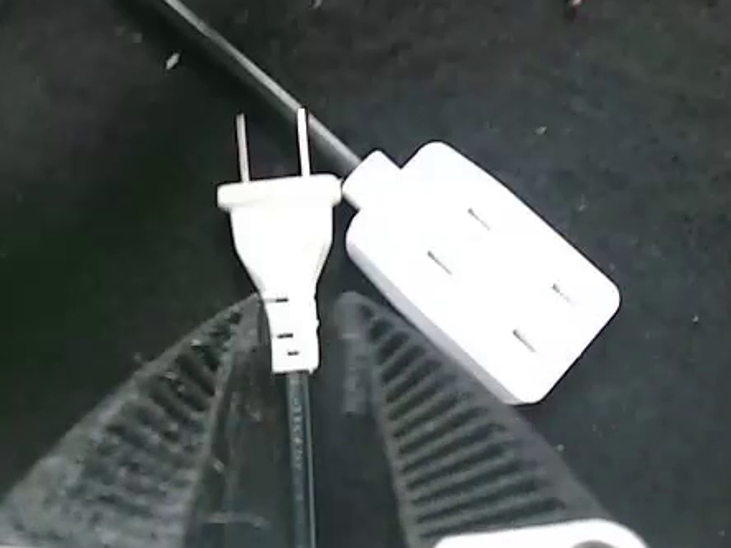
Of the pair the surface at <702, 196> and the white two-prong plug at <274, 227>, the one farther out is the surface at <702, 196>.
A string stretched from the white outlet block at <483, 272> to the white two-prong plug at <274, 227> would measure 40mm.
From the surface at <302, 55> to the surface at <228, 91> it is 19mm.
